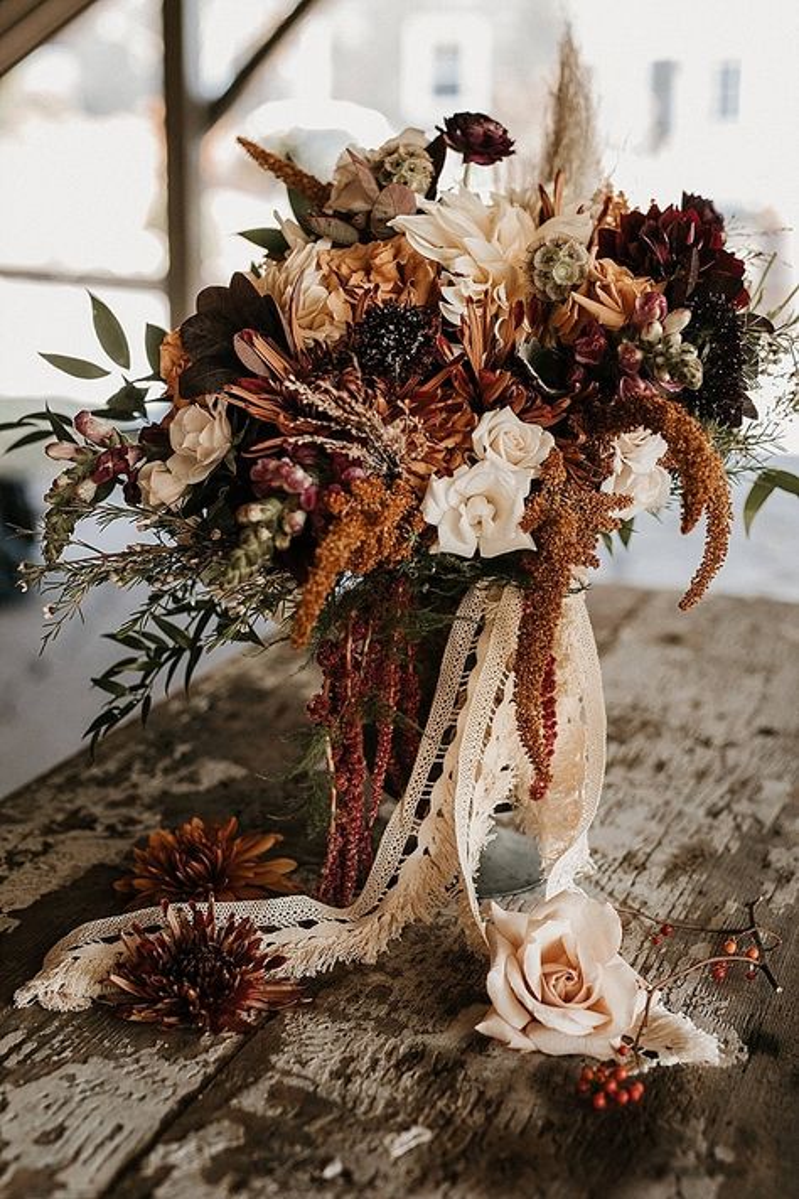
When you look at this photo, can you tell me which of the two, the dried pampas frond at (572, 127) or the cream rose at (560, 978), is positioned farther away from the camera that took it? dried pampas frond
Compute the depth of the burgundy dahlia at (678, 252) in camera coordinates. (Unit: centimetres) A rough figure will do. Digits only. 100
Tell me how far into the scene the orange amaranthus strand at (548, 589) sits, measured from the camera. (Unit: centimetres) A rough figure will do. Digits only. 97
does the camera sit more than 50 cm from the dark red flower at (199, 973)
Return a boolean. True
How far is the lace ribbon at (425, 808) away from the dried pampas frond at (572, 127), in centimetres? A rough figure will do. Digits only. 40
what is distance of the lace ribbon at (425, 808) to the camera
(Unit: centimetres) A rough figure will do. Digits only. 106
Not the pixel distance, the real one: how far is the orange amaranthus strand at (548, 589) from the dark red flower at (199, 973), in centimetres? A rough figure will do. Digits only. 26
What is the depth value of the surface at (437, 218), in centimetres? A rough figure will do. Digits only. 98
